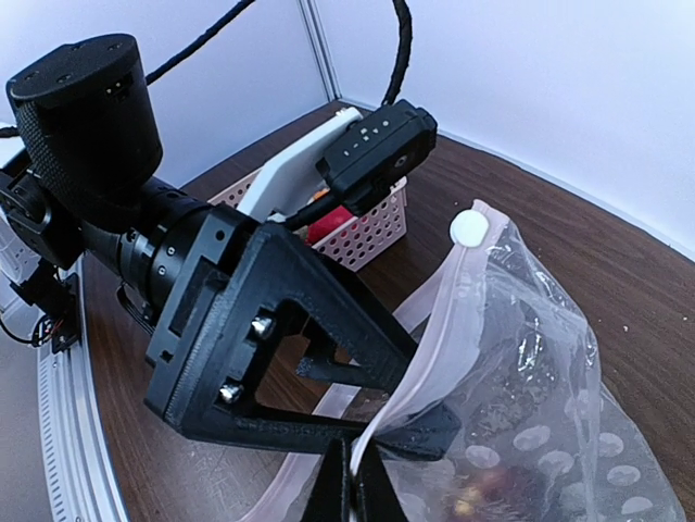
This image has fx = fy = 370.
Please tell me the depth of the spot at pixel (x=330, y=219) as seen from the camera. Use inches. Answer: Depth: 16.7 inches.
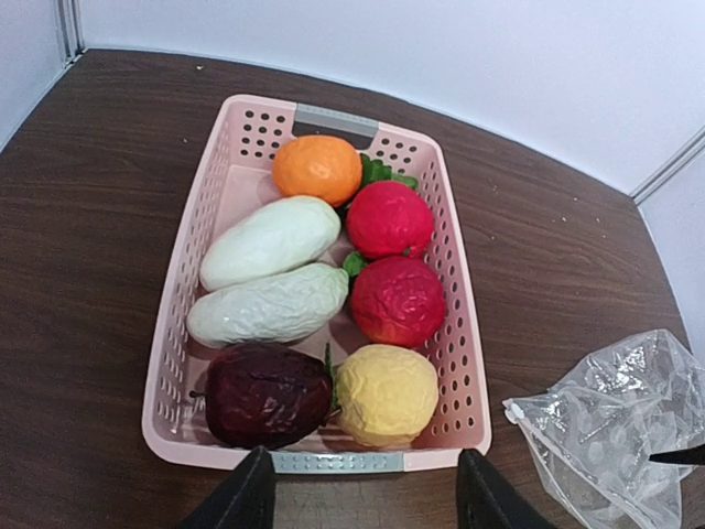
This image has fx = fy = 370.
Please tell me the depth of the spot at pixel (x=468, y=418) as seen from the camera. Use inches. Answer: Depth: 9.2 inches.
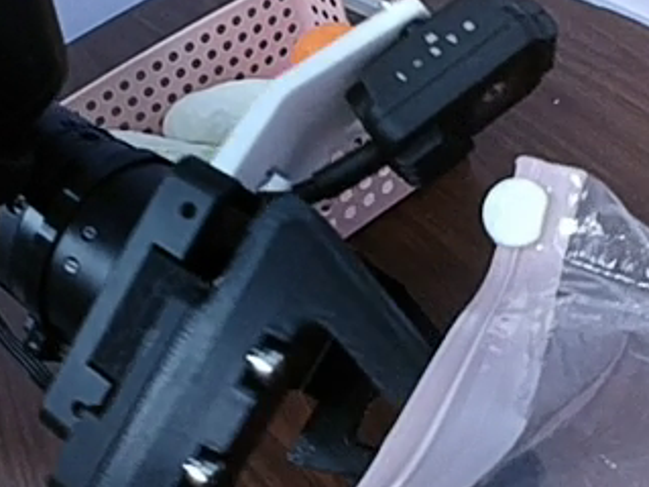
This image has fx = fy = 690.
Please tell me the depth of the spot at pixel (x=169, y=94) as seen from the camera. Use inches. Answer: Depth: 20.9 inches.
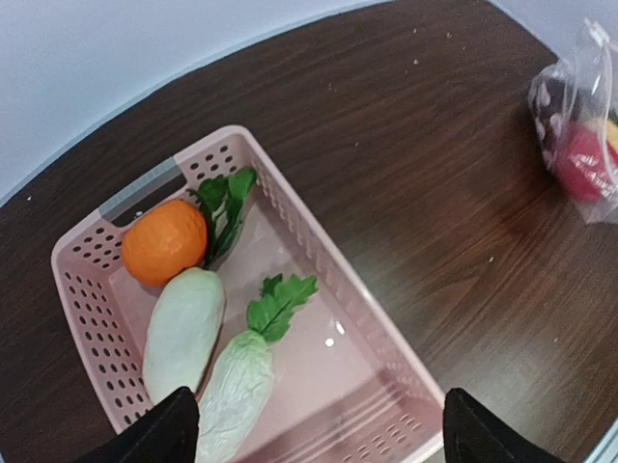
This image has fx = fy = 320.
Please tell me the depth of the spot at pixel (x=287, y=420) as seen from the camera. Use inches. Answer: Depth: 10.1 inches.
